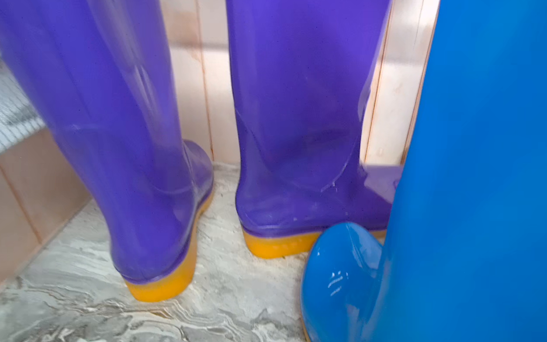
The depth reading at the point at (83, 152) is 6.9 in.
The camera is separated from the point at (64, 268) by 11.3 in.
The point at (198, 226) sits 13.3 in from the camera.
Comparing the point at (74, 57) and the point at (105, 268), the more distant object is the point at (105, 268).
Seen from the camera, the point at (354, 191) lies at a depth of 11.6 in.
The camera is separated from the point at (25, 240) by 11.8 in.
